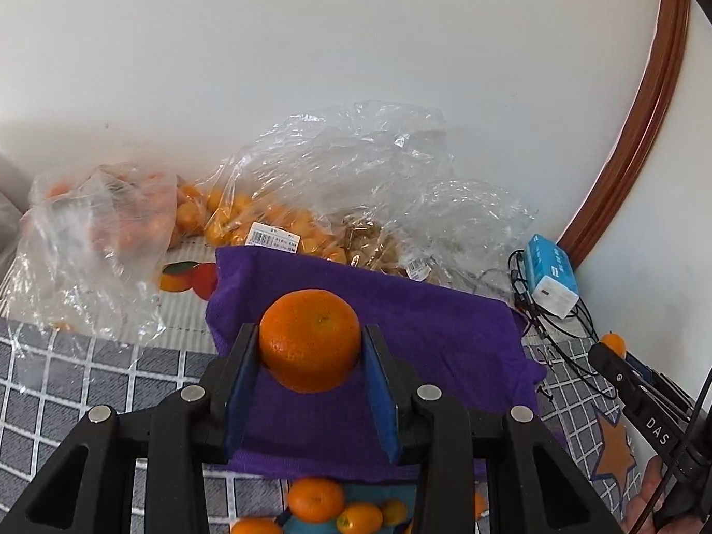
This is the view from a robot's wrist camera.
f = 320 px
[request] Across, is the large orange at pixel (310, 330) bigger than 0.02m?
[reply] Yep.
